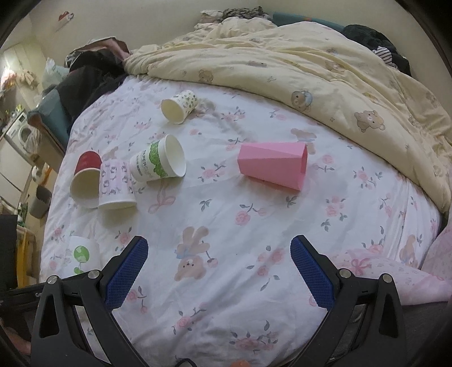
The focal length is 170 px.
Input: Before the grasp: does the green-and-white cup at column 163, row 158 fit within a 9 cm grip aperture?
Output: Yes.
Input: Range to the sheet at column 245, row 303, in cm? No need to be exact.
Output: 17 cm.
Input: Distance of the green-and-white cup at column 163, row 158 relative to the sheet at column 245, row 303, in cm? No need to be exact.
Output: 23 cm.
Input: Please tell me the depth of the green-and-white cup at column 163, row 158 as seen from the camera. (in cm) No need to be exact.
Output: 25 cm.
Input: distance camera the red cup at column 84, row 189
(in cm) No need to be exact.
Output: 26 cm.
